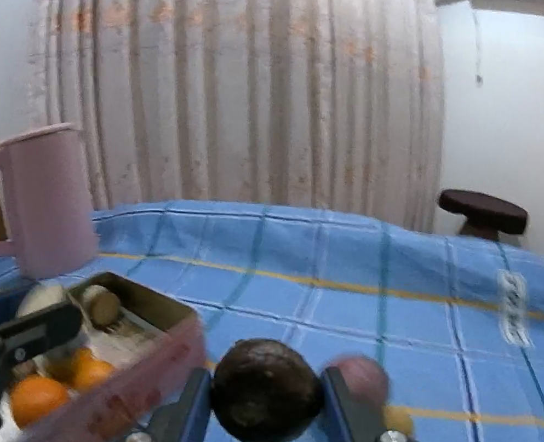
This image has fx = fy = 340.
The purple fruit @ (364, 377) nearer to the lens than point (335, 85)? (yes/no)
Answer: yes
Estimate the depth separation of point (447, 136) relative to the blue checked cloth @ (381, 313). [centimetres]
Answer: 195.8 centimeters
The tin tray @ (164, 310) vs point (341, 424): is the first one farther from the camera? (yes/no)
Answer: yes
